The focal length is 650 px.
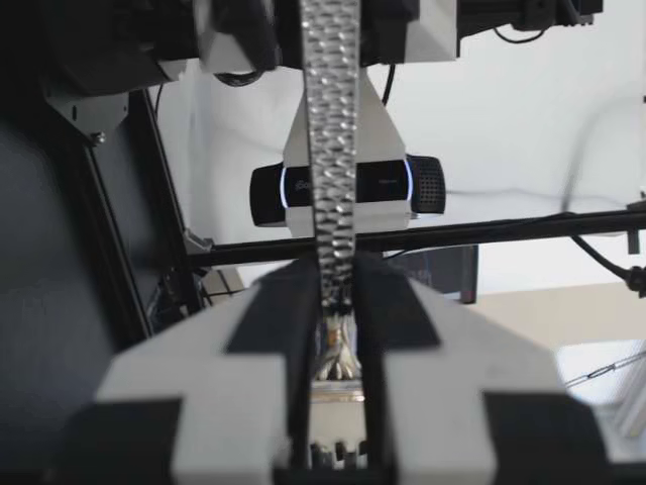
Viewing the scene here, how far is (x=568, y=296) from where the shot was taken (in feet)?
6.786

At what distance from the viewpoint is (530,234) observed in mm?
775

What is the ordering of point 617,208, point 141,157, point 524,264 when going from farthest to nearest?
point 524,264 > point 617,208 > point 141,157

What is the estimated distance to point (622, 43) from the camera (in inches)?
29.97

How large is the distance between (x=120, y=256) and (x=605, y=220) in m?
0.547

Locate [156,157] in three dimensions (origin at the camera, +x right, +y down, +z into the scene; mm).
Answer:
(-205, -91, 711)

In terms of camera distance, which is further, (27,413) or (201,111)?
(201,111)

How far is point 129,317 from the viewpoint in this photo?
613mm

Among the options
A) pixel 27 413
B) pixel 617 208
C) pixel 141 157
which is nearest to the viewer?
pixel 27 413

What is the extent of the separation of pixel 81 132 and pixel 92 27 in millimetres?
86

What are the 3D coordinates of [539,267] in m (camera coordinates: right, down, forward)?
(0.569, 0.082, 1.867)

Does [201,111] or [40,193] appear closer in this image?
[40,193]

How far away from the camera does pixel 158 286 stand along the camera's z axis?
0.706 m

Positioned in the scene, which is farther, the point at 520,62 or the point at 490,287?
the point at 490,287

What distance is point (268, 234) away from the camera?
2.848 ft

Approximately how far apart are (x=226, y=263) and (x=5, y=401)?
382mm

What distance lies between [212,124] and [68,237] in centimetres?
36.4

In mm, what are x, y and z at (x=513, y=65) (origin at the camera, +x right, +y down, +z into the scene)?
(205, -209, 775)

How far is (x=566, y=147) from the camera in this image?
0.807 m

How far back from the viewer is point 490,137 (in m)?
0.807

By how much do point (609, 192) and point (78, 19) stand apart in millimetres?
649

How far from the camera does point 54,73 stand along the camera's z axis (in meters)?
0.471

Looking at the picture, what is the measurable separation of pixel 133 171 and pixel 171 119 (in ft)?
0.447
